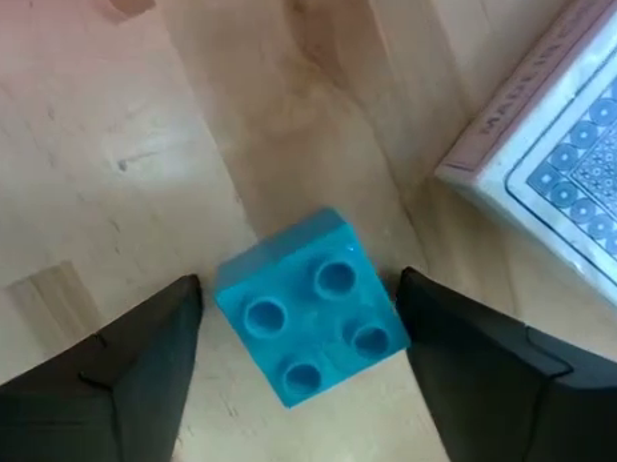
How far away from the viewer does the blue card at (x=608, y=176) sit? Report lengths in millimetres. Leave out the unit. 95
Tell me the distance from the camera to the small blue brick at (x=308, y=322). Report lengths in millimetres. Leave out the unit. 90
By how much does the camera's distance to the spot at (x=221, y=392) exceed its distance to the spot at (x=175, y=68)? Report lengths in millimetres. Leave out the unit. 21
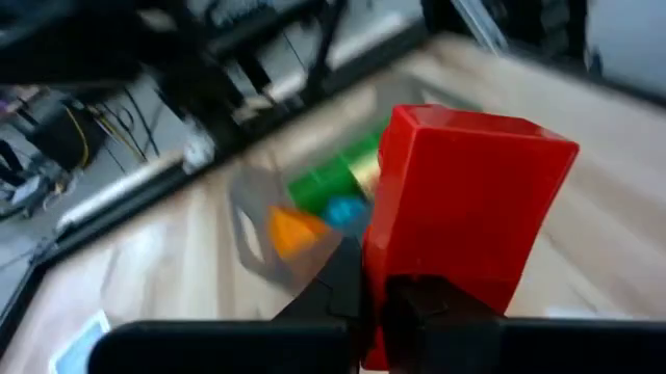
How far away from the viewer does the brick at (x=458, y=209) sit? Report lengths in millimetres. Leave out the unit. 69
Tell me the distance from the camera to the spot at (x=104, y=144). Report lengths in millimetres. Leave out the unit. 4023
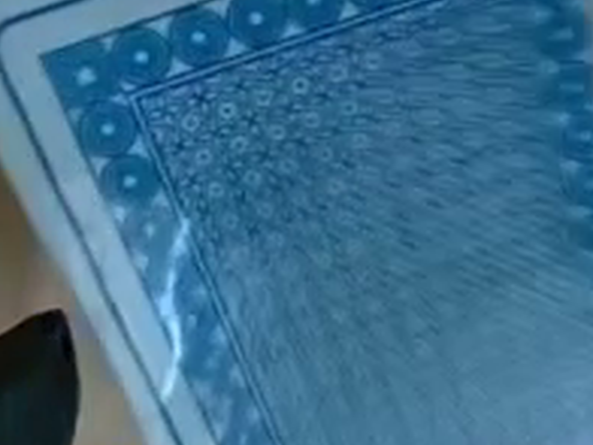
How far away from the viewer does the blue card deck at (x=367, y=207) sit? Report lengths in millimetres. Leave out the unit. 101
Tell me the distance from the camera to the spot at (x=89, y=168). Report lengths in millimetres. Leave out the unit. 95
